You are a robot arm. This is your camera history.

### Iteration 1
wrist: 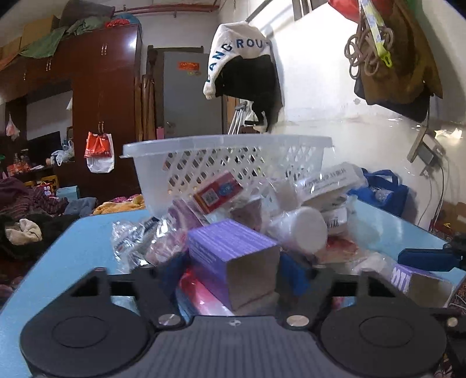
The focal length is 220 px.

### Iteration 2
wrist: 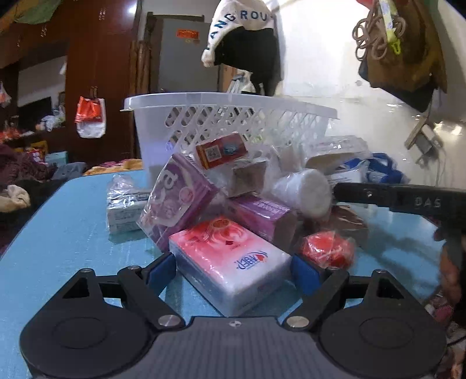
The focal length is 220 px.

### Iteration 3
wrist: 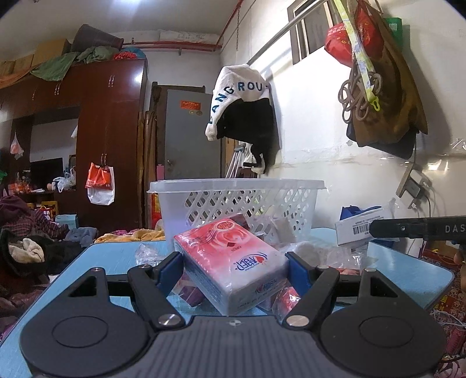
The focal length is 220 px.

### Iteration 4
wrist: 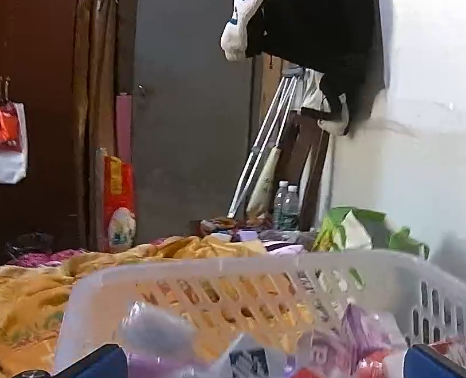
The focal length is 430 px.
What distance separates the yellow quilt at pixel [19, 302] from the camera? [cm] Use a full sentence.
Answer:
The image puts the yellow quilt at pixel [19, 302] at a depth of 99 centimeters.
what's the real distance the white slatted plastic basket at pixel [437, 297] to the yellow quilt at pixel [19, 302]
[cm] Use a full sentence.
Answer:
The straight-line distance between the white slatted plastic basket at pixel [437, 297] and the yellow quilt at pixel [19, 302] is 101 centimeters.
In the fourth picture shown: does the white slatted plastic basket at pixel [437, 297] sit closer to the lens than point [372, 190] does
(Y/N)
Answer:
Y
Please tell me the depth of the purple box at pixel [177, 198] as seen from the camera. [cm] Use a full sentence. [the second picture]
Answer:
The z-distance from the camera to the purple box at pixel [177, 198] is 16 centimeters.
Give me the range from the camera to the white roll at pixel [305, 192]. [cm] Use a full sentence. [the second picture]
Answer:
The white roll at pixel [305, 192] lies at roughly 16 centimeters from the camera.
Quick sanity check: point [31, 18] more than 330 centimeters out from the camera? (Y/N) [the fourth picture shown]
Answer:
N
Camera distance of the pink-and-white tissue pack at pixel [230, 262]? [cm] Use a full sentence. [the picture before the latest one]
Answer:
Measured from the camera, the pink-and-white tissue pack at pixel [230, 262] is 13 centimeters away.
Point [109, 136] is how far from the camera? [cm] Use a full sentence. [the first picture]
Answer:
From the lens, point [109, 136] is about 200 centimeters away.
